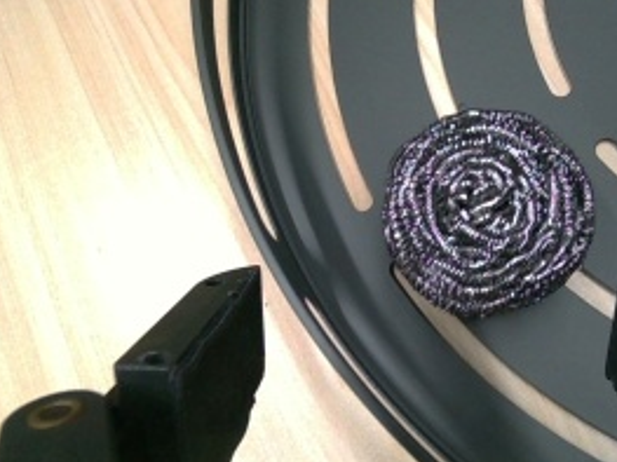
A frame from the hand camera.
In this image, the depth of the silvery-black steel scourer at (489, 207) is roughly 13.3 centimeters.
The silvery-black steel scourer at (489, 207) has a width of 5.6 centimeters.
